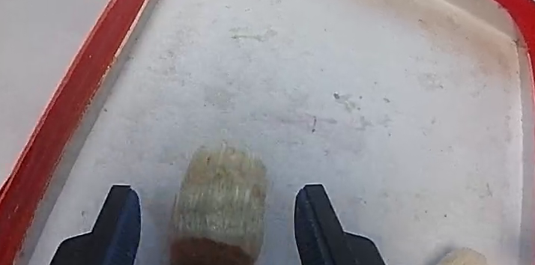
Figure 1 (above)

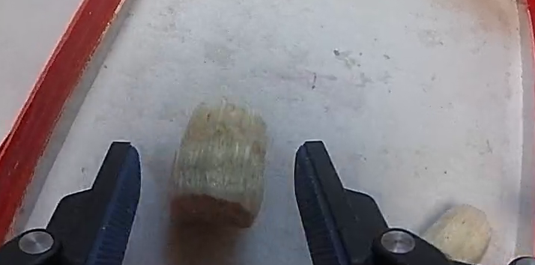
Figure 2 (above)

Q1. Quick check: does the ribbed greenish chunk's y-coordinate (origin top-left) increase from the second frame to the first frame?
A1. Yes.

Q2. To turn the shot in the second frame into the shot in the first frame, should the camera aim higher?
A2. Yes.

